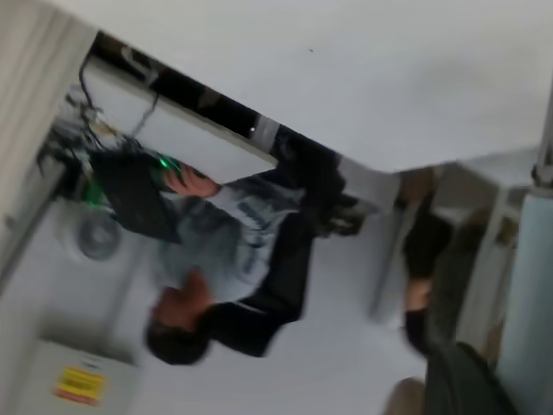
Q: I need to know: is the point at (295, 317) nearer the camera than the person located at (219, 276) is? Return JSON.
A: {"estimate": false}
